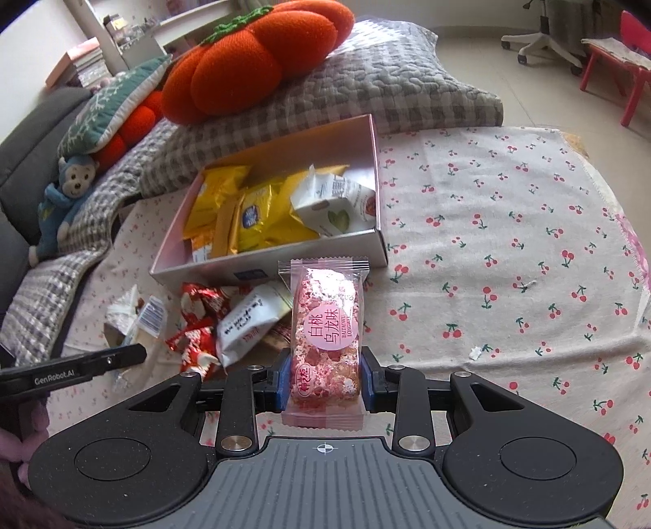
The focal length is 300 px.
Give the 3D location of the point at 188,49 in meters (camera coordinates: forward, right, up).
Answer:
(1.311, -0.840, 1.415)

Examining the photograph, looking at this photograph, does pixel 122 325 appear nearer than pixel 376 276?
No

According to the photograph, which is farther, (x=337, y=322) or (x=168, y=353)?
(x=168, y=353)

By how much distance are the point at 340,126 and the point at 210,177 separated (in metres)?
0.182

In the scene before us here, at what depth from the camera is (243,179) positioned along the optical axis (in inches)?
15.07

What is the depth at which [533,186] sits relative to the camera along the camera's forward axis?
24.7 centimetres

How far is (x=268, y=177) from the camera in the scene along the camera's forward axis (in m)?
0.403

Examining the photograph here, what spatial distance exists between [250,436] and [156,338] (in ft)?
0.936

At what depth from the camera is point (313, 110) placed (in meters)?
0.374

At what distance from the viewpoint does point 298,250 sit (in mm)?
244

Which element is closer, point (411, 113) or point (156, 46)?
point (411, 113)

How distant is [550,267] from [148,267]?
0.486 m

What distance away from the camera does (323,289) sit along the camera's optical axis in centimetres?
14.1

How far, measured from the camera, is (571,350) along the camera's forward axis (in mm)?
161

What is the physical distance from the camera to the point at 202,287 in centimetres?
27.4

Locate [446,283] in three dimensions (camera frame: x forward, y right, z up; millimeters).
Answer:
(227, 95, -2)

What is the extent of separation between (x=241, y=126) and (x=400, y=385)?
0.452 meters
